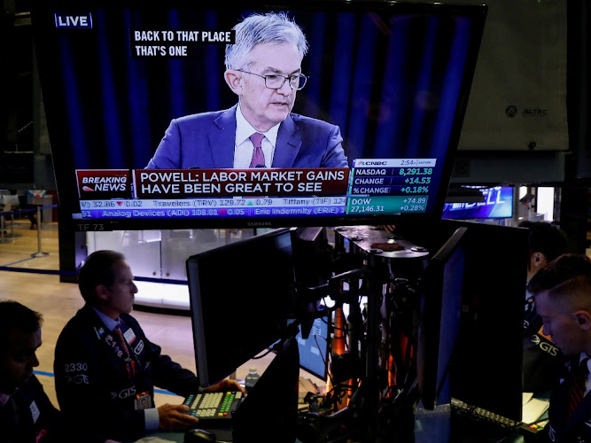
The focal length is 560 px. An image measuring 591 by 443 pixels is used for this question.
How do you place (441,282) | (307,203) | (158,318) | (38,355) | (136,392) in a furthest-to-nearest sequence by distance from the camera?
(158,318) → (38,355) → (136,392) → (307,203) → (441,282)

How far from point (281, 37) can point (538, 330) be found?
194 cm

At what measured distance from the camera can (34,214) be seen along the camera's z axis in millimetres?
12868

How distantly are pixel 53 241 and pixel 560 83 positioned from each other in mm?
11256

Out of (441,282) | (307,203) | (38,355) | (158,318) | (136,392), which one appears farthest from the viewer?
(158,318)

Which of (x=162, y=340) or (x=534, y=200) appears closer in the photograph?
(x=162, y=340)

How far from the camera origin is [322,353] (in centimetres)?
248

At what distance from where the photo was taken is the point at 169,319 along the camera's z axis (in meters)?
6.60

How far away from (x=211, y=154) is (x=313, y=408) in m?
1.18

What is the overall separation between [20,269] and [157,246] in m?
2.17

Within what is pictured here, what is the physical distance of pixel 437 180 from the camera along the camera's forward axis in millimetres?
1841

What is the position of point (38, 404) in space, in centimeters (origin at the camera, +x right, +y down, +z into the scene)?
(-106, 76, 230)

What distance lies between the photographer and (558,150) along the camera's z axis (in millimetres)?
2053

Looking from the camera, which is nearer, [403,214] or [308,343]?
[403,214]

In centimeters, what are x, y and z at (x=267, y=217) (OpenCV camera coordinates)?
(-9, -1, 179)

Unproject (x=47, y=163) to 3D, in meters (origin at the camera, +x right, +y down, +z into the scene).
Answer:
(-0.88, -0.21, 1.98)

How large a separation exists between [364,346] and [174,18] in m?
1.36

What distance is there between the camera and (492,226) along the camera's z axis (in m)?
2.06

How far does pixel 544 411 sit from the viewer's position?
2.45 m

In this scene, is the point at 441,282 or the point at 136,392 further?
the point at 136,392

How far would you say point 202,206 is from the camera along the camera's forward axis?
1759 millimetres

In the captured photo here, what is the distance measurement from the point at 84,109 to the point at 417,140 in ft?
3.34

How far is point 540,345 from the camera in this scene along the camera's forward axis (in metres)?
2.63
